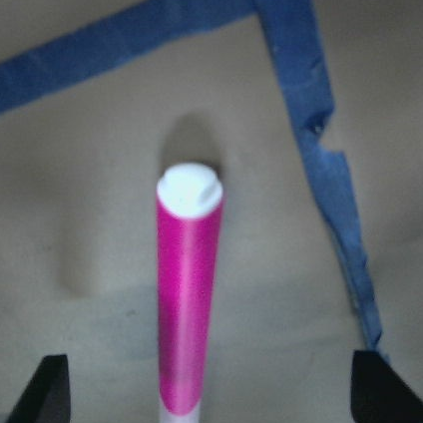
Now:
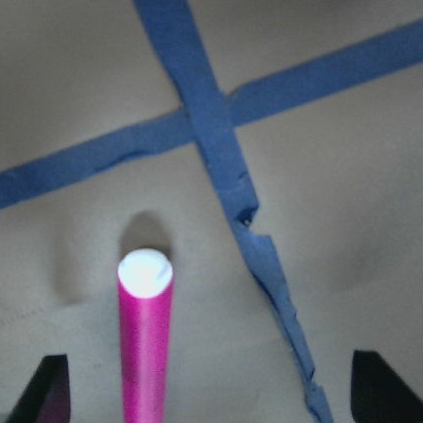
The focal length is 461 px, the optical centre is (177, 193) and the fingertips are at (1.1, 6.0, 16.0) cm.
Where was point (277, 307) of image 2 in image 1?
[345, 250]
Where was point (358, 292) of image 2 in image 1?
out of view
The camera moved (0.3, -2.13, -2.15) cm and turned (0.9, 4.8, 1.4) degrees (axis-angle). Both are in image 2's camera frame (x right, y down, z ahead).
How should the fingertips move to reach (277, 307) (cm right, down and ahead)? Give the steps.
Match in image 1: (345, 250)
Lens distortion: small
With the camera's turn undone = (345, 250) rotated by (-0.9, -4.8, -1.4) degrees = (304, 252)
Disparity in y = 252 - 307 = -55 px
Pixels from centre = 252 - 193 = 59 px
Depth = (focal length × move down - pixels from centre × move ahead) / disparity = (461 × (-2.13) - 59 × (-2.15)) / (-55) = (-981.93 - (-126.85)) / (-55) = -855.08 / (-55) = 15.5 cm
Right of the camera = (x - centre x) × depth / focal length = (277 - 177) × 15.5 / 461 = 3.4 cm
Down from the camera = (y - centre y) × depth / focal length = (307 - 193) × 15.5 / 461 = 3.8 cm
Offset = (right, down, depth) - fingertips = (3.4, 3.8, 15.5) - (1.1, 6.0, 16.0) = (2.3, -2.2, -0.5) cm
If I closed now, would that point be between the fingertips? no
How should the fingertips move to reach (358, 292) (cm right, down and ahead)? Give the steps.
Match in image 1: out of view, so can't triangulate
Depth by eye ≈ 15.1 cm
Right of the camera = (x - centre x) × depth / focal length = (358 - 177) × 15.1 / 461 = 5.9 cm
Down from the camera = (y - centre y) × depth / focal length = (292 - 193) × 15.1 / 461 = 3.2 cm
Offset = (right, down, depth) - fingertips = (5.9, 3.2, 15.1) - (1.1, 6.0, 16.0) = (4.8, -2.8, -0.9) cm
If I closed now, would that point be between the fingertips? no
